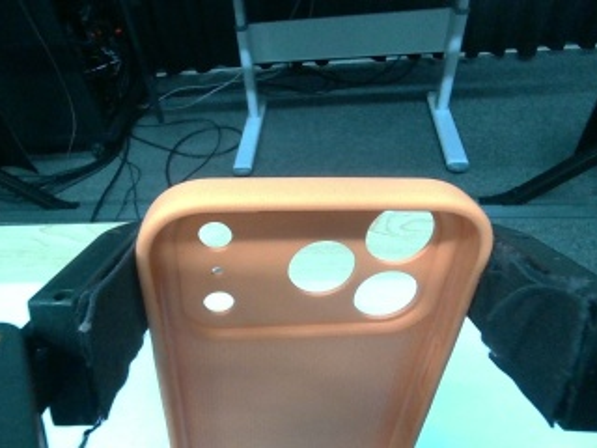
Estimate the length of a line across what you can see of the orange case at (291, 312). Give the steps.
True size: about 6.9 cm
Edge pixels: (148, 312), (465, 312)
Apparent size = 465 - 148 = 317 px
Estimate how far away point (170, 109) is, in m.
1.89
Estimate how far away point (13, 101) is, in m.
1.32
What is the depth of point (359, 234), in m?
0.09
